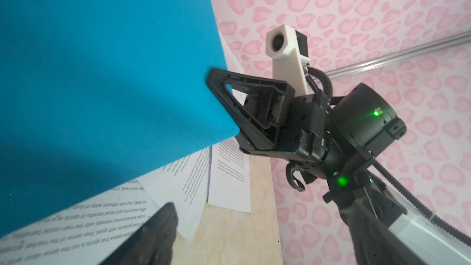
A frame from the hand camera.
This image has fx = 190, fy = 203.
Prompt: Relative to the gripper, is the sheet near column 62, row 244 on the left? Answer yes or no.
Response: Yes.

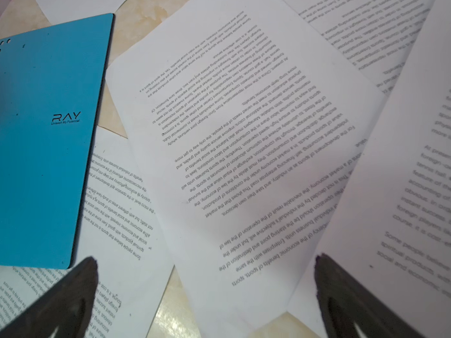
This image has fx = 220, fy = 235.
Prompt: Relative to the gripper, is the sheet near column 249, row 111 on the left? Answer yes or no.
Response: No.

